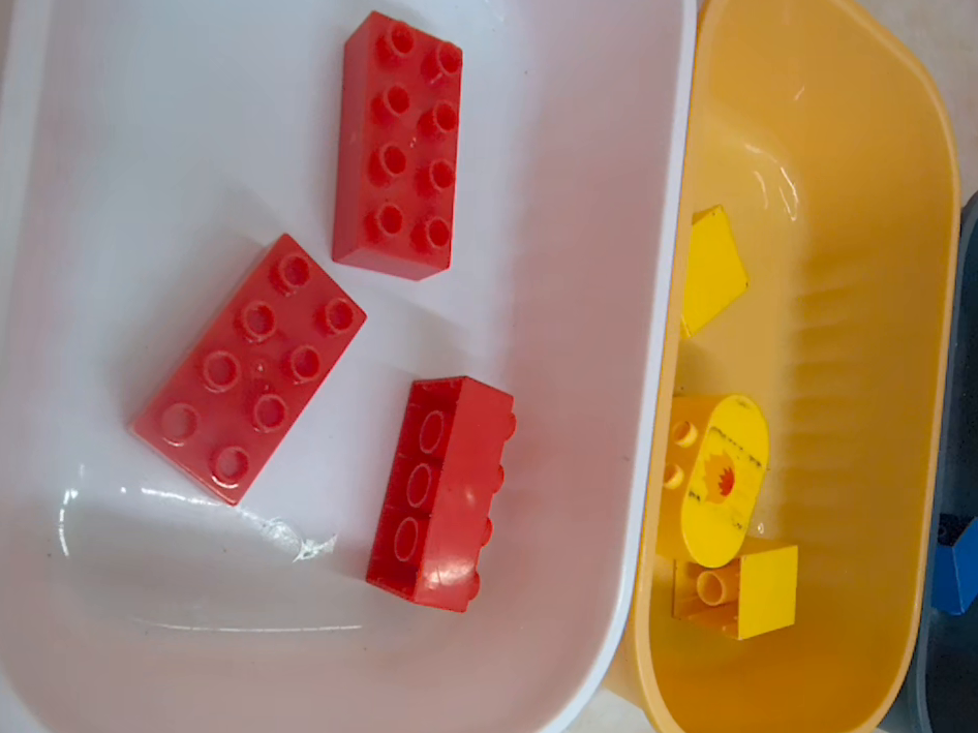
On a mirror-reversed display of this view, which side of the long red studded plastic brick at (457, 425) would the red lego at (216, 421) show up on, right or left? right
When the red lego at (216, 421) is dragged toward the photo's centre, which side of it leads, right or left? right
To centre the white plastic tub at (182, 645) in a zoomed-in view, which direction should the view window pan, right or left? left
